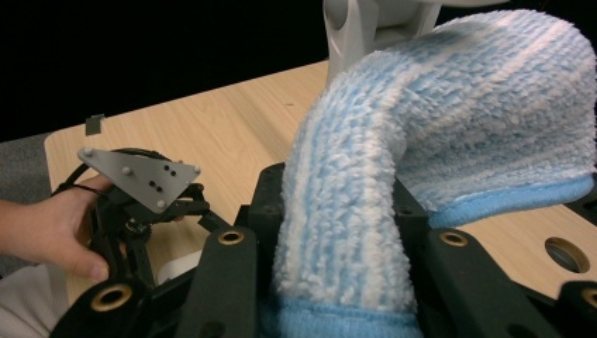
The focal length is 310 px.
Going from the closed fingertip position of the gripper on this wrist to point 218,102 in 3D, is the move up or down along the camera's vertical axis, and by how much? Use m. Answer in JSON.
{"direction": "up", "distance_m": 0.128}

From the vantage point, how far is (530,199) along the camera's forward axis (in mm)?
99

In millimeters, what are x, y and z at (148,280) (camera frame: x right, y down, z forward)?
(-129, 97, 263)

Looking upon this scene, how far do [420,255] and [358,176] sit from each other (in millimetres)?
25

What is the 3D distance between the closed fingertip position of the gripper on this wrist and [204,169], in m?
0.35

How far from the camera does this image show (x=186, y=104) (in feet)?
1.78

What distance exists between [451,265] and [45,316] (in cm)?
45.0

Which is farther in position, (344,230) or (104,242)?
(104,242)

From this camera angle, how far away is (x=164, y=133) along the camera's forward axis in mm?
487

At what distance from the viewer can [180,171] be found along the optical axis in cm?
26.5

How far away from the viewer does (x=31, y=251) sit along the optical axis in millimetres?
253

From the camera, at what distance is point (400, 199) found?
0.262 ft

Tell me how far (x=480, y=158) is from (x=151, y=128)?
0.50 m

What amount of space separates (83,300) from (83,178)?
1.417 ft

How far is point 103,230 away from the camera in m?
0.25

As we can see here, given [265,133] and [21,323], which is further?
[265,133]

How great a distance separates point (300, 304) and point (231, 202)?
350 millimetres

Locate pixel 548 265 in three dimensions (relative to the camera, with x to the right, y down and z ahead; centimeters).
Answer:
(30.6, 11.8, 37.1)

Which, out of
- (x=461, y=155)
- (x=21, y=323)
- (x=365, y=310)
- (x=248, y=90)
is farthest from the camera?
(x=248, y=90)

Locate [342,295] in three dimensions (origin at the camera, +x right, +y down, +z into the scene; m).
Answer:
(0.009, 0.026, 0.062)

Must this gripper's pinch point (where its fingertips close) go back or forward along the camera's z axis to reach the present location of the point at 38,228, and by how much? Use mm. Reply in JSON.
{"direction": "forward", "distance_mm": 142}

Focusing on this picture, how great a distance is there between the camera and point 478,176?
0.10m

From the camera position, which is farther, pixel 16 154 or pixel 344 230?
pixel 16 154

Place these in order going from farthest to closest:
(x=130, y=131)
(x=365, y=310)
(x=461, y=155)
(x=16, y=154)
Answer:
(x=16, y=154) → (x=130, y=131) → (x=461, y=155) → (x=365, y=310)

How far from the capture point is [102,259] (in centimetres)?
25.1

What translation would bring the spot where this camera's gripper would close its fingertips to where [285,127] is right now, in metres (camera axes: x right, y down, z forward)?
(-0.031, -0.076, 0.407)

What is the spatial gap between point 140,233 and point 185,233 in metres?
0.10
